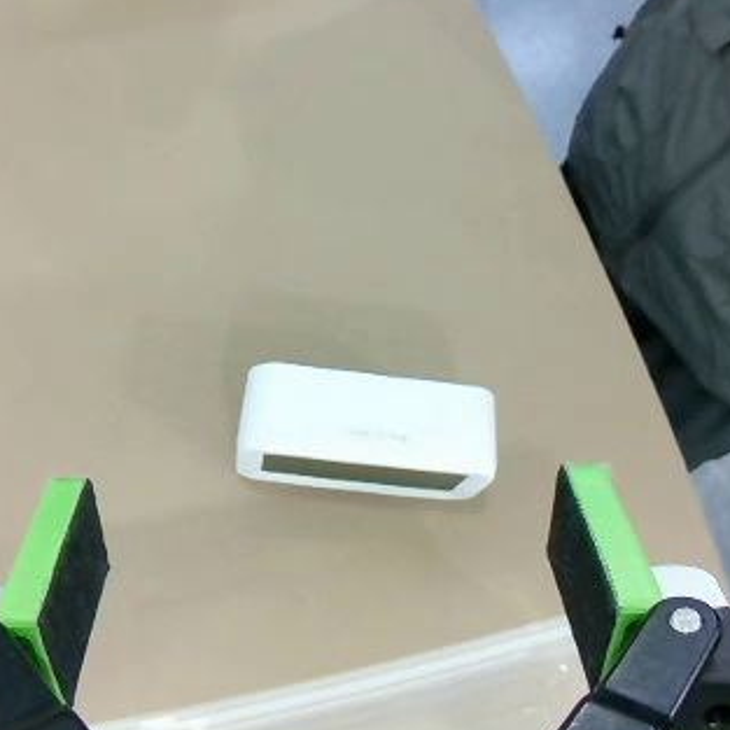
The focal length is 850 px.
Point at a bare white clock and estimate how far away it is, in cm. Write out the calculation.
Position in the image: (367, 430)
Edges: (241, 418), (496, 448)
Apparent size = sqrt((496 - 241)**2 + (448 - 418)**2) = 257 px
Actual size ~ 13.3 cm
Distance from the camera = focal length * actual size / apparent size = 850 * 13.3 / 257 = 44.0 cm
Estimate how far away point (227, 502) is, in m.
0.47
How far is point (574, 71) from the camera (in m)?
1.88
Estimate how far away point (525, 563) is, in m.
0.47
